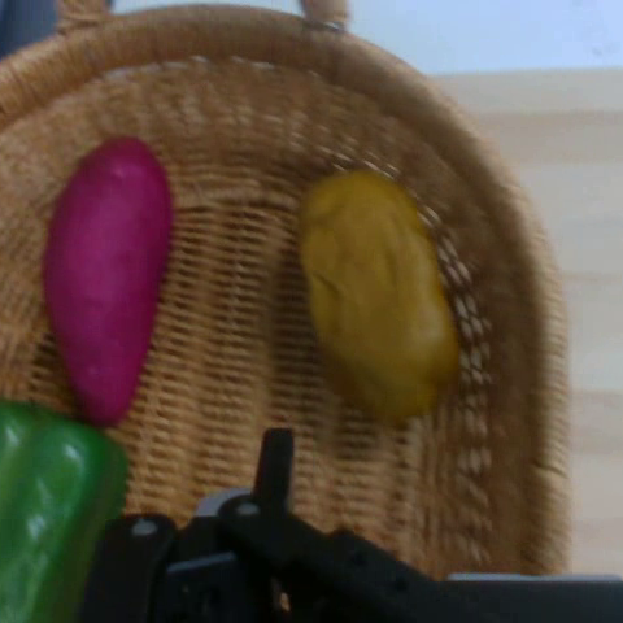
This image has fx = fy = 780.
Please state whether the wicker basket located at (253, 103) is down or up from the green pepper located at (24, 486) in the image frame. up
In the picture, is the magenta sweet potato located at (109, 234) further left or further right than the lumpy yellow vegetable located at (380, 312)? left
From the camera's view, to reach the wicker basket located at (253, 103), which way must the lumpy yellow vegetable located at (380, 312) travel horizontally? left
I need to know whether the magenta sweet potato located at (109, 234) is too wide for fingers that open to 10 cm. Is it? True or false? false
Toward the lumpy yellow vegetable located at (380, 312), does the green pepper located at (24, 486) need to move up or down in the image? up
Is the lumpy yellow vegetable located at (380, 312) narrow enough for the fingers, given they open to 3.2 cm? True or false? false
